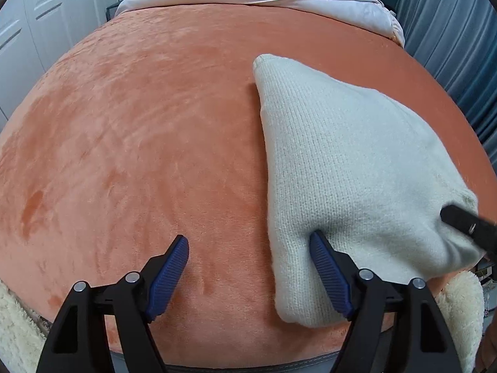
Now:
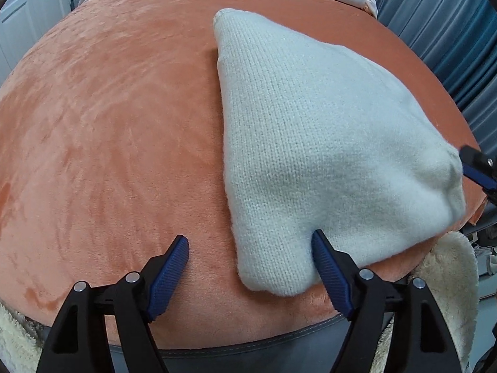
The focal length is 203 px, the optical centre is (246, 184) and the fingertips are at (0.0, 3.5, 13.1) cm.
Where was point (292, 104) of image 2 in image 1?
[330, 158]
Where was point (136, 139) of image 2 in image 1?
[182, 174]
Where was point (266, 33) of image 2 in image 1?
[306, 85]
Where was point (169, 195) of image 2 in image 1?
[214, 233]
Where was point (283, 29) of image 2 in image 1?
[321, 79]
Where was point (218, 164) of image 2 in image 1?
[261, 208]
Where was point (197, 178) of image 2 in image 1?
[241, 220]
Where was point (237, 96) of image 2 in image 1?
[281, 149]
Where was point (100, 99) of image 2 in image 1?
[144, 125]
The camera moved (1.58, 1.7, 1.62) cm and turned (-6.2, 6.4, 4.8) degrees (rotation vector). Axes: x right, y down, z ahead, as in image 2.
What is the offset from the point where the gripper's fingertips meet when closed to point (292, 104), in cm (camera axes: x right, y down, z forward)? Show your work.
In image 1: (330, 158)
Lens distortion: too large to triangulate
Depth ≈ 11.9 cm
Right of the camera ≈ 2.9 cm
Down from the camera ≈ -5.0 cm
Offset = (right, down, depth) - fingertips = (2.9, -5.0, 11.9) - (0.0, 3.5, 13.1) = (2.9, -8.5, -1.2) cm
Would closing now pinch that exact spot? no
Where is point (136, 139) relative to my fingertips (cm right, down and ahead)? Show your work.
In image 1: (182, 174)
Lens distortion: too large to triangulate
Depth ≈ 15.3 cm
Right of the camera ≈ -9.5 cm
Down from the camera ≈ -3.9 cm
Offset = (right, down, depth) - fingertips = (-9.5, -3.9, 15.3) - (0.0, 3.5, 13.1) = (-9.5, -7.4, 2.2) cm
Would closing now pinch that exact spot? no
